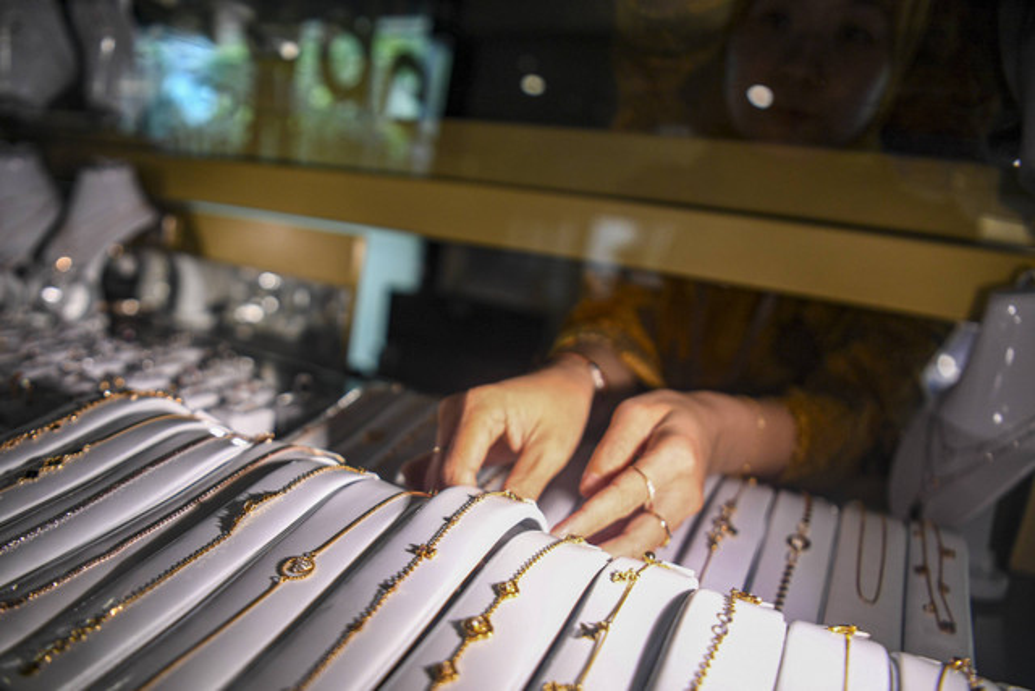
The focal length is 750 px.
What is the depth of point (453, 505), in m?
0.41
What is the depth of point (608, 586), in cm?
38.0
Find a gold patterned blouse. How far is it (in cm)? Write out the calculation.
Location: (772, 363)
Opposite edges: (578, 305), (917, 402)
Size in pixels = sqrt((917 - 578)^2 + (402 - 305)^2) = 353 px
True size ≈ 28.5 cm
Distance = focal length * true size / size in pixels = 750 * 28.5 / 353 = 60.6 cm
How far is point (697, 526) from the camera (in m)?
0.52
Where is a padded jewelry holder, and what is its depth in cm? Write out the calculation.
Location: (869, 575)
Opposite edges: (861, 504), (874, 640)
Size in pixels = sqrt((874 - 861)^2 + (640 - 504)^2) = 137 px
True size ≈ 8.8 cm
Distance = focal length * true size / size in pixels = 750 * 8.8 / 137 = 48.2 cm
